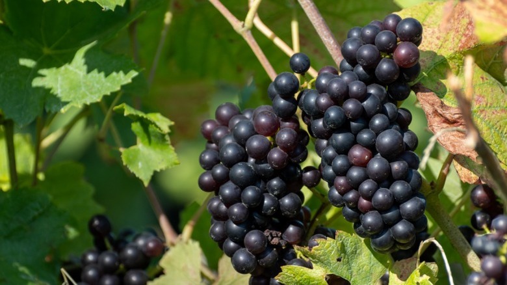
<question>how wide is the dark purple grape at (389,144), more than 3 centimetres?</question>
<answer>No.</answer>
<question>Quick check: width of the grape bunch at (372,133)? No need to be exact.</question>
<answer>6 centimetres.</answer>
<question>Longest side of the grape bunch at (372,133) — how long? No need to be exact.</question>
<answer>13 centimetres.</answer>
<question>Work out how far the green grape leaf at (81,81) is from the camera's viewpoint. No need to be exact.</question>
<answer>72 centimetres.</answer>
